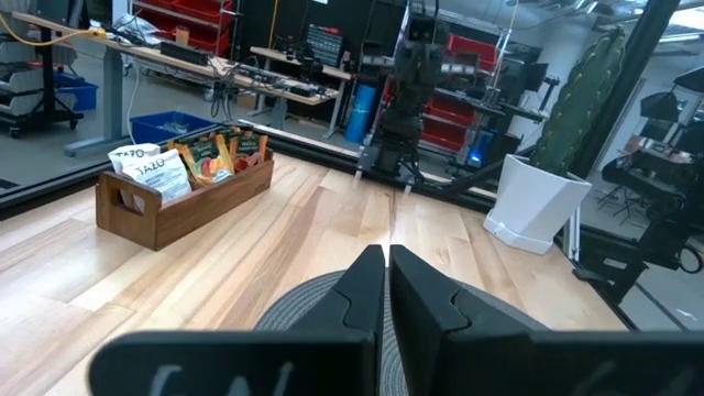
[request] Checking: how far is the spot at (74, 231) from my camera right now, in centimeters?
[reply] 36.2
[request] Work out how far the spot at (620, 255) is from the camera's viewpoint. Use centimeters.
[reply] 73.6
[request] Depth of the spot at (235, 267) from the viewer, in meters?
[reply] 0.375
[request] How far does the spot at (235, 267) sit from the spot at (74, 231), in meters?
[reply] 0.168
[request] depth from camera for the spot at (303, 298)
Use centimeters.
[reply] 35.5
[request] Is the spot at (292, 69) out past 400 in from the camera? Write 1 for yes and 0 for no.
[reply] 0
